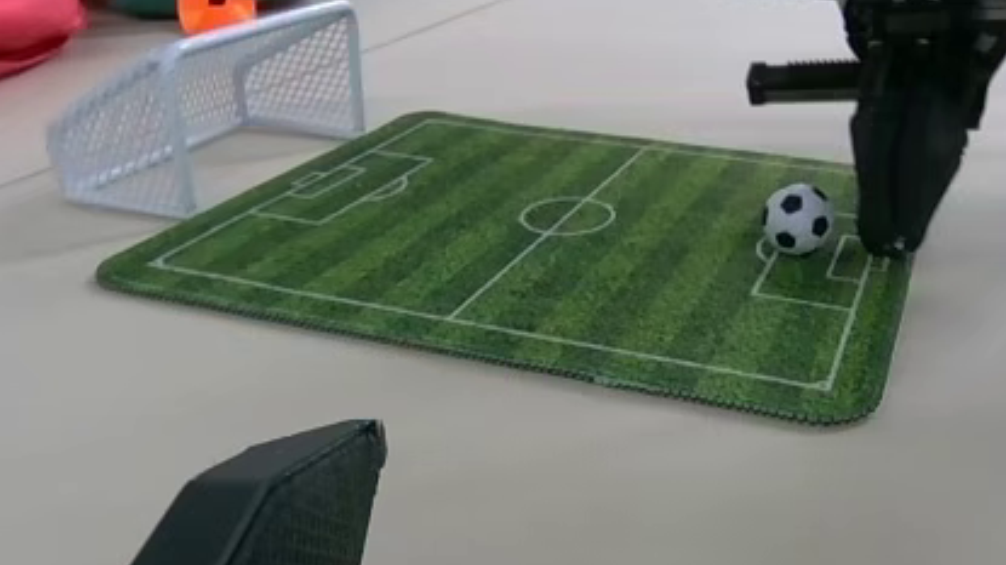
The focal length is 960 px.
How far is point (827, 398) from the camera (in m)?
0.232
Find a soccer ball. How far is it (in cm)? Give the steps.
Position in the image: (798, 214)
Opposite edges: (798, 185), (798, 255)
Size in pixels = 255 - 185 = 70 px
Real size ≈ 2.2 cm
Depth = focal length * real size / size in pixels = 960 * 2.2 / 70 = 30.2 cm
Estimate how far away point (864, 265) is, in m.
0.300
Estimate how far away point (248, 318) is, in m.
0.269
